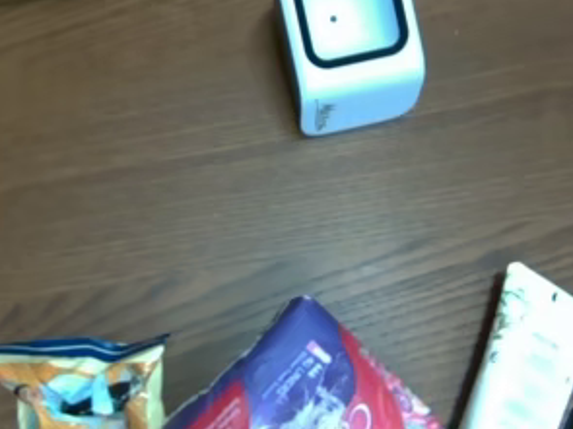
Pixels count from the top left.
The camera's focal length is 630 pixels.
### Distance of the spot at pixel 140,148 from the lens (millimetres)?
483

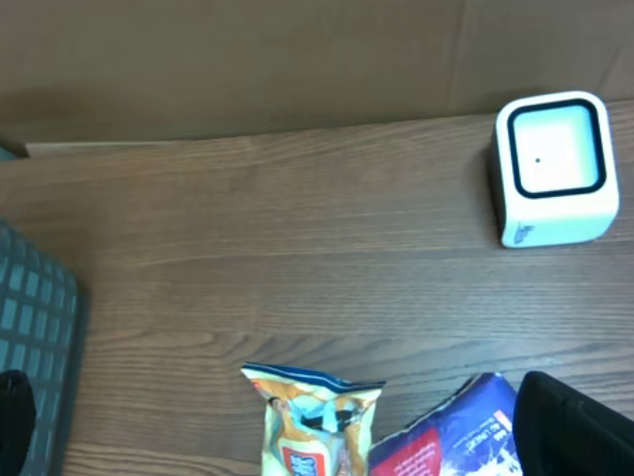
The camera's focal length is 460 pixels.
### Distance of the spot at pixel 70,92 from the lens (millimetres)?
572

